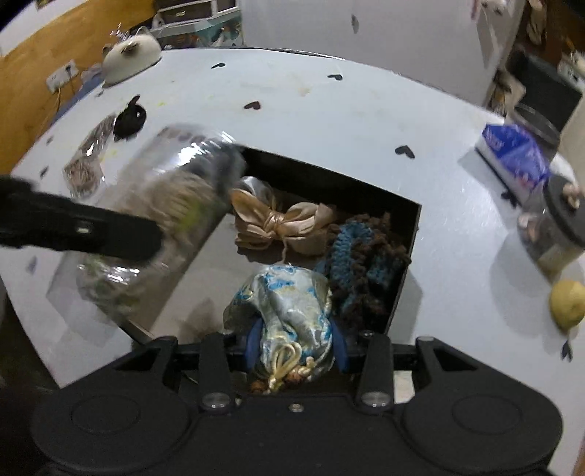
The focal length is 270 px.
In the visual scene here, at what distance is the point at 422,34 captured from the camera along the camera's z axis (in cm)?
69.0

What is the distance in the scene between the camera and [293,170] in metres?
0.216

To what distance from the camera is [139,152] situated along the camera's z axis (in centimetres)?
33.1

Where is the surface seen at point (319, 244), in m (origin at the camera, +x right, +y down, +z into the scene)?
(0.017, -0.007, 0.212)

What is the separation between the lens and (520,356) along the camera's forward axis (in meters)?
0.184

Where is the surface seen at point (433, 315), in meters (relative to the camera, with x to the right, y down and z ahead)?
(0.119, 0.054, 0.213)

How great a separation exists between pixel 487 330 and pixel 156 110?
22.33 inches

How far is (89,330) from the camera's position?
0.682 ft

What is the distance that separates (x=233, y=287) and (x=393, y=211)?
14.5 cm

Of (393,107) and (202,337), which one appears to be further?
(393,107)

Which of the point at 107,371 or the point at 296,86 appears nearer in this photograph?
the point at 107,371

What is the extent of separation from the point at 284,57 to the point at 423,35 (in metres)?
0.684

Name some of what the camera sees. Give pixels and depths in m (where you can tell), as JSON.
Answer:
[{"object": "lidded jar", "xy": [556, 220]}, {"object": "lemon", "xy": [569, 302]}, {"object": "blue packet", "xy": [512, 157], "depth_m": 0.256}, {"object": "black clip", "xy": [130, 119], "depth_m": 0.341}, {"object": "beige satin bow", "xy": [282, 223], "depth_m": 0.219}]

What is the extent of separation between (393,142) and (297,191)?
178mm

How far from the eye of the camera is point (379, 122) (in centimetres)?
34.1

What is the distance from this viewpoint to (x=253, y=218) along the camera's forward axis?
221 millimetres

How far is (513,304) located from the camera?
0.211m

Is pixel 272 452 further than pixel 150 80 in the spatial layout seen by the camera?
No
